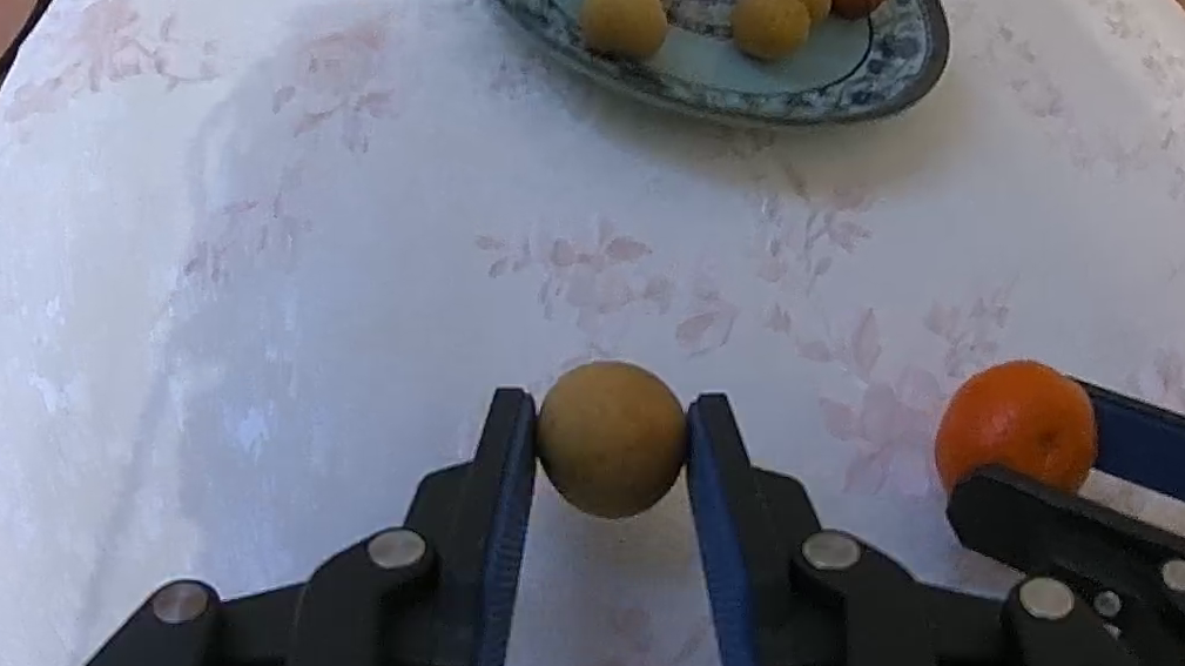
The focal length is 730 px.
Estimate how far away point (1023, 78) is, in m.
0.26
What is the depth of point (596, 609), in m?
0.13
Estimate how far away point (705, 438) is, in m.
0.10
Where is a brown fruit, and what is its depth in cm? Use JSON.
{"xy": [611, 458], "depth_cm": 10.8}
